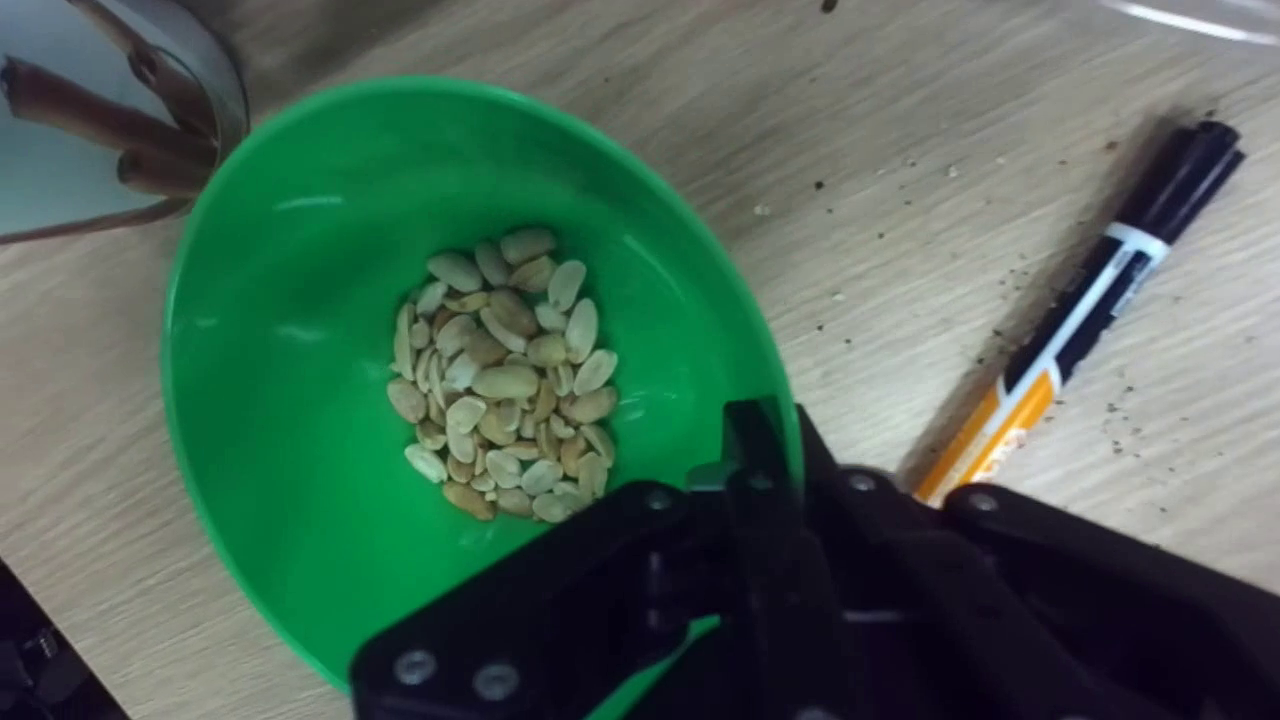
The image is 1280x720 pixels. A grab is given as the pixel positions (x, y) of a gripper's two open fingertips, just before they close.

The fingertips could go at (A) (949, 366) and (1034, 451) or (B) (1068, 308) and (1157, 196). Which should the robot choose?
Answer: A

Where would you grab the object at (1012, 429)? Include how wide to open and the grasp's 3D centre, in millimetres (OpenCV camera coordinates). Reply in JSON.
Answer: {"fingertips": [[1008, 289], [1112, 351]], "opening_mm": 37, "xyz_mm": [121, -13, 214]}

